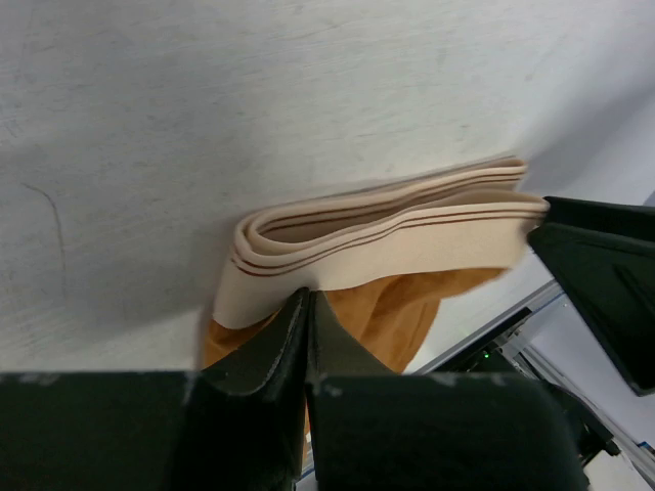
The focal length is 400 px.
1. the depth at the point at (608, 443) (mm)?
387 millimetres
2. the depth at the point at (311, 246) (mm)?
132 millimetres
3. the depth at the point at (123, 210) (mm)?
97 millimetres
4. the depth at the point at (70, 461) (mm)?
29 millimetres
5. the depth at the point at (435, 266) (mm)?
186 millimetres
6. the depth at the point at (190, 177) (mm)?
102 millimetres
